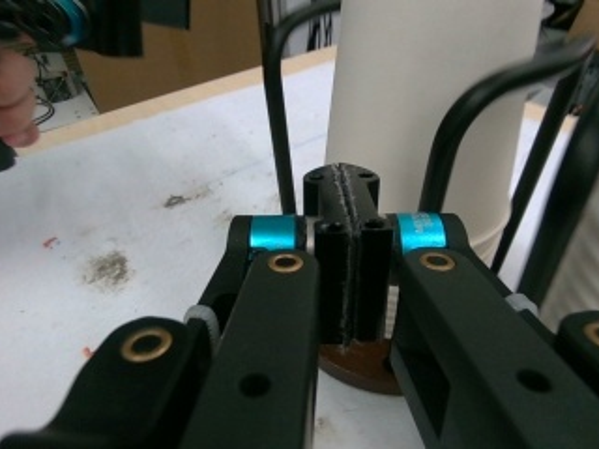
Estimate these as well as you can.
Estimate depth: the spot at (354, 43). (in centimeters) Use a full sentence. From where the picture was taken, the spot at (354, 43) is about 12.3 centimeters away.
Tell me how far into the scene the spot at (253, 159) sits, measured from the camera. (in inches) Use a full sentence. The estimated depth of the spot at (253, 159) from the camera is 12.2 inches.
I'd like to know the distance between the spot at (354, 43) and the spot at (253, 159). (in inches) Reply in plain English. Straight-line distance, the spot at (354, 43) to the spot at (253, 159): 7.7 inches.
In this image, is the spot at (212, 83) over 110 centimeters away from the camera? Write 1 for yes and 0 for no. 0
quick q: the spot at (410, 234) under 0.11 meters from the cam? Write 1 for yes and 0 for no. 1
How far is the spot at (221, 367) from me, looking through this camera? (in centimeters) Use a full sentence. Along the camera's viewing axis, the spot at (221, 367) is 4.8 centimeters out.
